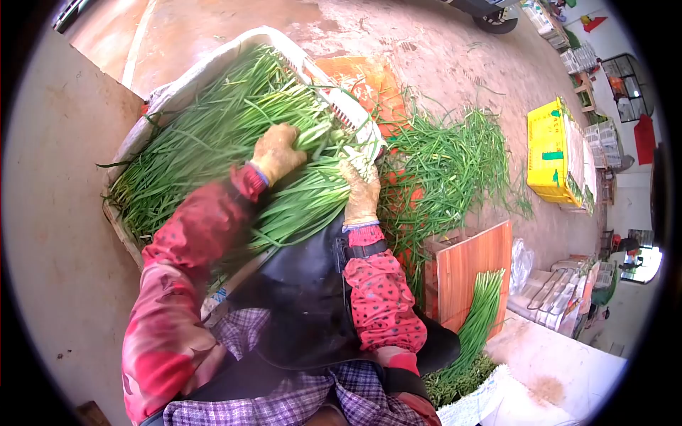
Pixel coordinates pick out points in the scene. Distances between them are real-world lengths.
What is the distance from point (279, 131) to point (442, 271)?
574 millimetres

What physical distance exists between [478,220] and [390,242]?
553mm

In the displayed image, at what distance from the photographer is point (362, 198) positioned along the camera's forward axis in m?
0.354

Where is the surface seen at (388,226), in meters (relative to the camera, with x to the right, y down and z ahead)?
(0.203, 0.098, 0.820)

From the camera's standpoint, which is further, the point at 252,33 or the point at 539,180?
the point at 539,180

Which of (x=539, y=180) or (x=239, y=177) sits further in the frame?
(x=539, y=180)

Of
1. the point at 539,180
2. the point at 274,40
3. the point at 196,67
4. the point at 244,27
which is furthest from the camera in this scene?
the point at 539,180

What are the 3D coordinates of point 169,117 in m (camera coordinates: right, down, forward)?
(-0.428, -0.214, 0.409)

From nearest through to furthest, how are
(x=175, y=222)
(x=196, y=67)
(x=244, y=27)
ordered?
(x=175, y=222), (x=196, y=67), (x=244, y=27)

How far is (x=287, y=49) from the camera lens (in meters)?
0.447

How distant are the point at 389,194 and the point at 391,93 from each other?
0.444 meters

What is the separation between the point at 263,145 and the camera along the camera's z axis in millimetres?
356

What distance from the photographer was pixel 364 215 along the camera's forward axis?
1.169 feet

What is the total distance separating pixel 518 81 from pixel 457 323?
74.42 inches

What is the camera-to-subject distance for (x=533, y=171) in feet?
3.287

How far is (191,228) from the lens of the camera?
262 millimetres

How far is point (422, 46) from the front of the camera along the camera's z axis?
0.916 meters

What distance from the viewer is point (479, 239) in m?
0.606

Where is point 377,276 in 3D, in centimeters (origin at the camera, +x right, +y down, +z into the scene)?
(6.8, 12.4, 33.7)

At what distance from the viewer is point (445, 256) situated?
1.892ft

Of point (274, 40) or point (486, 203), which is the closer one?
point (274, 40)

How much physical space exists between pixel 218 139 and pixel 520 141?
5.543 feet

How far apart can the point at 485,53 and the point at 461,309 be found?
5.464ft
